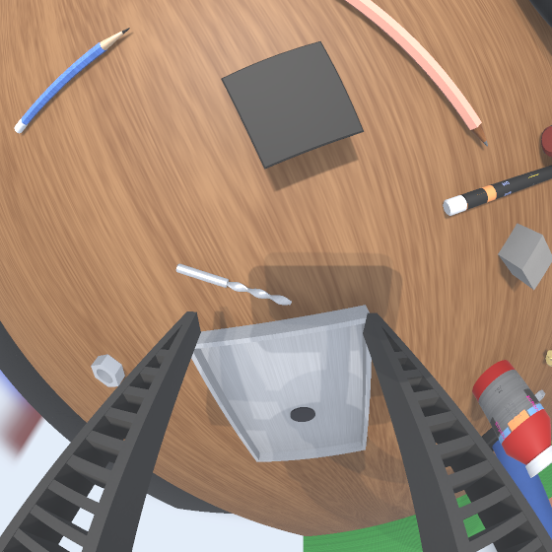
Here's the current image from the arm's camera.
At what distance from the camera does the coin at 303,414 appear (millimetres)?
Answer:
188 mm
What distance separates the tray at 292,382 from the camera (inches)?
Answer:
6.8 in
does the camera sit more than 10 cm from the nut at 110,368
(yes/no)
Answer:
yes
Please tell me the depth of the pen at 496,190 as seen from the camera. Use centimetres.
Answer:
10.3 cm
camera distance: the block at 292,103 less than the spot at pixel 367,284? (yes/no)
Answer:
yes
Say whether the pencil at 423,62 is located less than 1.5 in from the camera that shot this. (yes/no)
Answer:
no
